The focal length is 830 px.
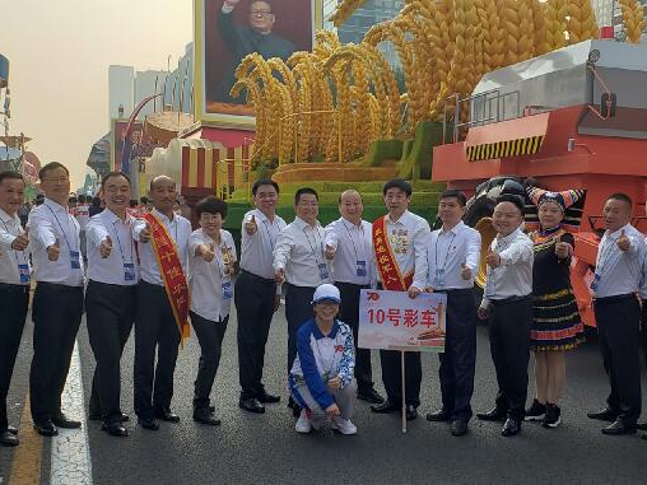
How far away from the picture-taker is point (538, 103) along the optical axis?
32.1 feet

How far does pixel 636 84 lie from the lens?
8.77 meters

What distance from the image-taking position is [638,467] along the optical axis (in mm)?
4591

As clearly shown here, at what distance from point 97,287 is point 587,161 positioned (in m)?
5.33

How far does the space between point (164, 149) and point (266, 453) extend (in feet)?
79.7

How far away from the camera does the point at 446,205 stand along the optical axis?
5762mm

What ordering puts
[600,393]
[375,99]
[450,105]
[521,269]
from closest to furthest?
[521,269], [600,393], [450,105], [375,99]

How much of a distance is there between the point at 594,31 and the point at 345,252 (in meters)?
8.35

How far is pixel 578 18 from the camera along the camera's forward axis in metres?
12.8

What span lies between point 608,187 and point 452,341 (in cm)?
396

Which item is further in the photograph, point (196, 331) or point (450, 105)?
point (450, 105)

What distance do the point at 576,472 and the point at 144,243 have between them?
296 cm

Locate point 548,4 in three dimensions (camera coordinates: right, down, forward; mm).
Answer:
(3485, -3693, 12856)

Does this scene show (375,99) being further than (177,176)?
No

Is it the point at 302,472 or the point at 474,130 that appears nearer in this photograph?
the point at 302,472

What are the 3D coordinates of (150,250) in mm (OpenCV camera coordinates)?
(-1115, 49, 5427)

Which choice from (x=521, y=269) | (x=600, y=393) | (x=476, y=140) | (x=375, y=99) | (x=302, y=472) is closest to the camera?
(x=302, y=472)

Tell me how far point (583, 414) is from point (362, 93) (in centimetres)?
1289

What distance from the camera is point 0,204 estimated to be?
5.00 m

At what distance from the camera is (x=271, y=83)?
20.8 meters

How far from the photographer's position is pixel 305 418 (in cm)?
532

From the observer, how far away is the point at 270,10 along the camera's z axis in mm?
50312

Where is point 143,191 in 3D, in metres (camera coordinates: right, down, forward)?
(-6.51, -1.84, 30.32)
